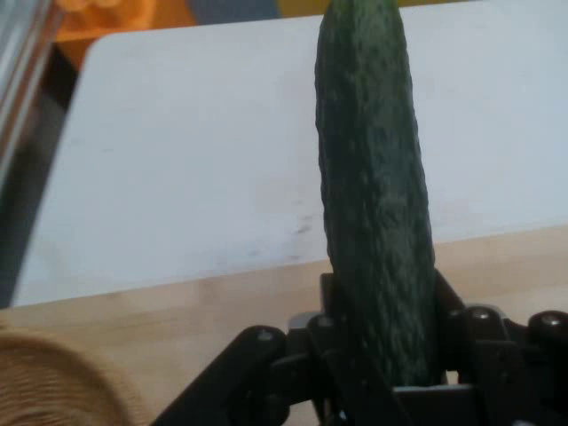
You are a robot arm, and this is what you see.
(1) Please compare the spot at pixel (204,91) and the spot at pixel (52,319) and say which is nearer to the camera. Answer in JSON.
Solution: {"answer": "spot at pixel (52,319)"}
(2) Give the depth of the spot at pixel (251,130) relative to the camera. Answer in centimetres. Roughly is fine. Answer in JSON.
Solution: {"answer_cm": 55}
(3) Need depth of the spot at pixel (56,409) from the camera. Answer in centimetres. Roughly is fine. Answer in JSON.
Solution: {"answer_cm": 35}
(4) Which would the camera see as farther away: the spot at pixel (174,77) or the spot at pixel (273,310)? Answer in JSON.
Solution: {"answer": "spot at pixel (174,77)"}
(5) How far is the spot at pixel (273,310) to the spot at pixel (270,77), in centimetres? Roughly is fine. Answer in JSON.
Solution: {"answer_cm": 29}
(6) What's the range from the camera to the spot at pixel (270,77), in centimetres? Roughly is fine. Answer in JSON.
Solution: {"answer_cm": 59}
(7) How far is the spot at pixel (204,91) to the spot at pixel (251,130), in centimetres? Roughly is fine. Answer in JSON.
Solution: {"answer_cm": 8}
(8) Calculate the distance from the spot at pixel (174,77) to the spot at pixel (52,319). Answer in centimetres. Roughly is fine. Answer in JSON.
Solution: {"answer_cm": 31}
